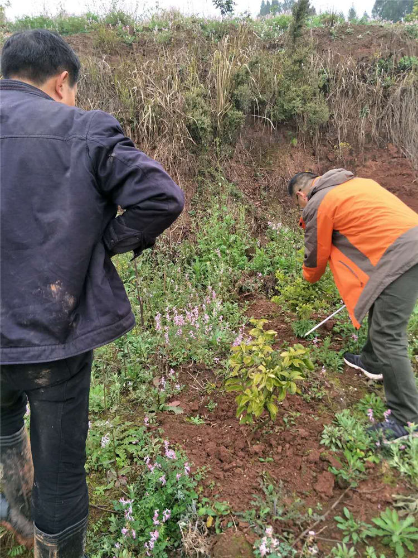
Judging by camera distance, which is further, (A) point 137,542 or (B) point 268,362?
(B) point 268,362

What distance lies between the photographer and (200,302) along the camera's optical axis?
444cm

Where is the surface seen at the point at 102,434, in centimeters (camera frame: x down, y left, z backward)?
(120, 82, -287)

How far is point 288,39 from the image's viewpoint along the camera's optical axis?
283 inches

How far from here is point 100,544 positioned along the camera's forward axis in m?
2.18

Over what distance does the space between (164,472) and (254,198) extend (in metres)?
5.09

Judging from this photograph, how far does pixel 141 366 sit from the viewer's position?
11.6ft

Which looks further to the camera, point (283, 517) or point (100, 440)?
point (100, 440)

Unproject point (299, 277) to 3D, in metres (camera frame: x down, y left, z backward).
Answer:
(-0.02, -1.12, -4.58)

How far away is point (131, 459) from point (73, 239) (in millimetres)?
1897

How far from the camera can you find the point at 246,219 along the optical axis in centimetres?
619

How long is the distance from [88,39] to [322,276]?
770 centimetres

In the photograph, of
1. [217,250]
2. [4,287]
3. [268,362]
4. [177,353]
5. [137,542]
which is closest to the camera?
[4,287]

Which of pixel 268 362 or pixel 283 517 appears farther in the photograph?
pixel 268 362

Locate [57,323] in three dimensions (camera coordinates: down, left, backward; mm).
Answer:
(188, 646, -1579)

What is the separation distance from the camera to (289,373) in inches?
99.7

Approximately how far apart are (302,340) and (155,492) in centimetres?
214

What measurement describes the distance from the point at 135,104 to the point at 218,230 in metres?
2.89

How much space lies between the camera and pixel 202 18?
8.66m

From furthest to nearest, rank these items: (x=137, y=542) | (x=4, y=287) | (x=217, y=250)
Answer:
(x=217, y=250)
(x=137, y=542)
(x=4, y=287)

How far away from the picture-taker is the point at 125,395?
3322mm

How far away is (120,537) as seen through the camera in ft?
7.11

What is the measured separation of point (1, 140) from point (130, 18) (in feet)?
29.9
